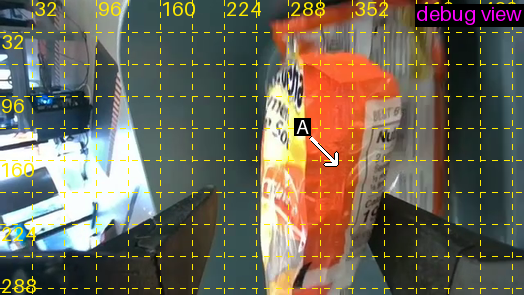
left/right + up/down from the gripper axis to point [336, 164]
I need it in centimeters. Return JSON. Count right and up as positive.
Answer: {"right_cm": 0.9, "up_cm": 2.8}
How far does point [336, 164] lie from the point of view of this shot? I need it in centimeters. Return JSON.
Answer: {"result_cm": 7.0}
